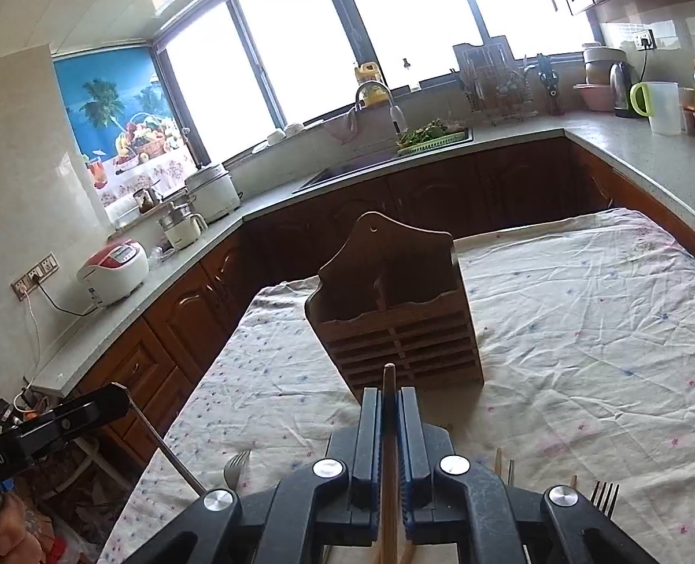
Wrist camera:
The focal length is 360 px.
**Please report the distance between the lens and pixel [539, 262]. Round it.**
19 inches

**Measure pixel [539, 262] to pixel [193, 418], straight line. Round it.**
23 inches

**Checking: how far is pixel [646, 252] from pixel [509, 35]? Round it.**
67 inches

